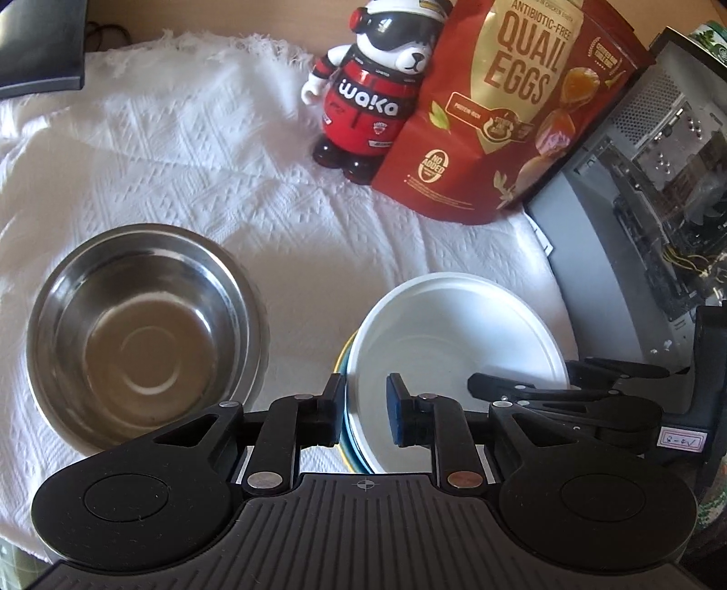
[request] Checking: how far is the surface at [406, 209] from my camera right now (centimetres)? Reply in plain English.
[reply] I'd estimate 41.3 cm.
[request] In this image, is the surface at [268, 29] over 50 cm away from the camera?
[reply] No
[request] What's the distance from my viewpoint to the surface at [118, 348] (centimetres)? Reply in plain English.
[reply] 21.0 cm or so.
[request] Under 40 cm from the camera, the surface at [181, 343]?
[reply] Yes
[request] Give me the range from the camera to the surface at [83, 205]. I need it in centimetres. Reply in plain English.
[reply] 25.1 cm, roughly.
